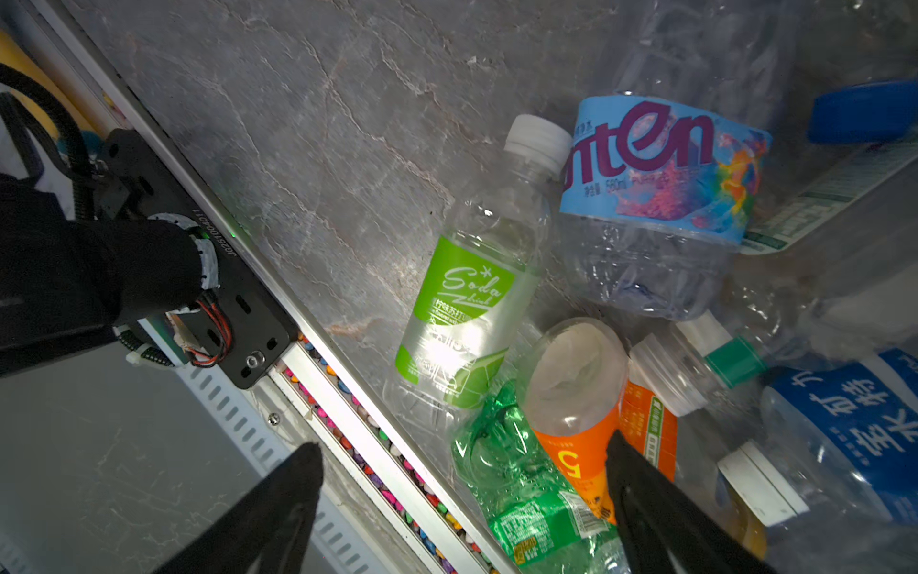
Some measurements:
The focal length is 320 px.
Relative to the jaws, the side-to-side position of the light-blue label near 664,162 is 3.5 inches to the right.
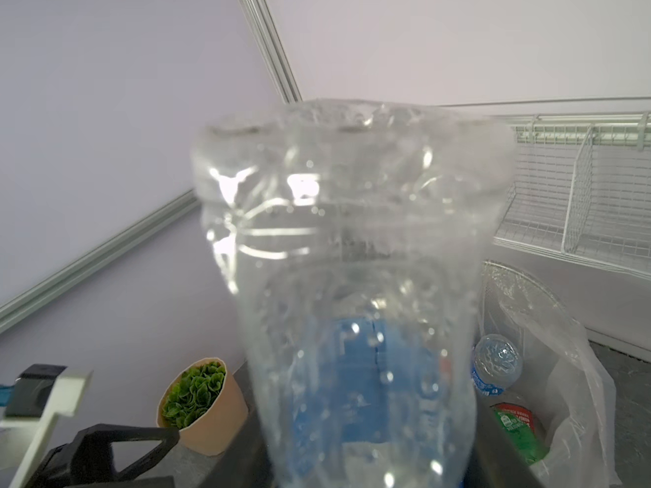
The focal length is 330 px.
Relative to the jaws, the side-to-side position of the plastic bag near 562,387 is 7.7 inches to the right.
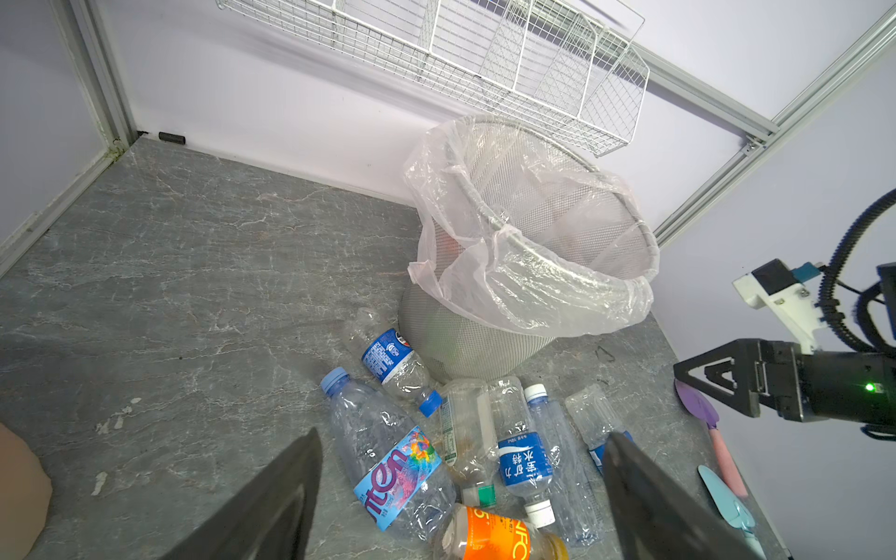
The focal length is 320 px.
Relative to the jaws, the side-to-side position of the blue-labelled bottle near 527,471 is 3.6 inches to the right.
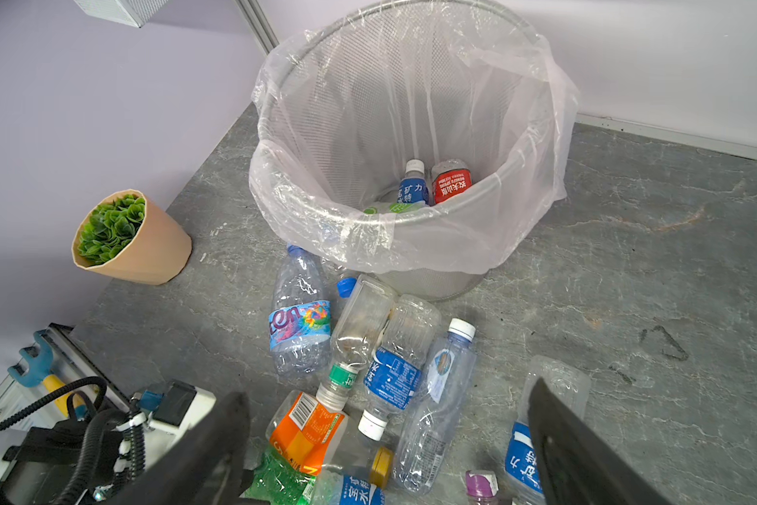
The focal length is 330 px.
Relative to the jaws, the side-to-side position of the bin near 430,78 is 2.3 inches to the right.
